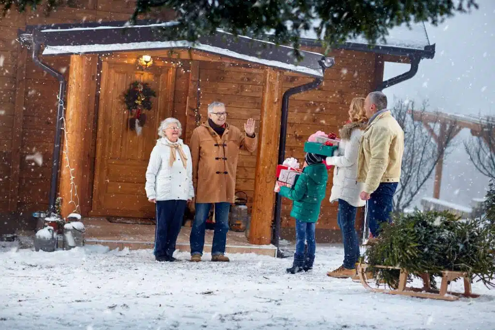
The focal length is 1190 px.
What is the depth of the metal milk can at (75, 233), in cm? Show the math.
Endpoints: (74, 221), (74, 247)
Actual size ≈ 32.1 cm
Size in pixels = 247 - 221 = 26 px
Depth = focal length * actual size / size in pixels = 1190 * 32.1 / 26 = 1469.2 cm
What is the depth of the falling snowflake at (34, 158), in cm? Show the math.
Endpoints: (25, 159), (43, 159)
Actual size ≈ 27.0 cm
Size in pixels = 43 - 25 = 18 px
Depth = focal length * actual size / size in pixels = 1190 * 27.0 / 18 = 1785.0 cm
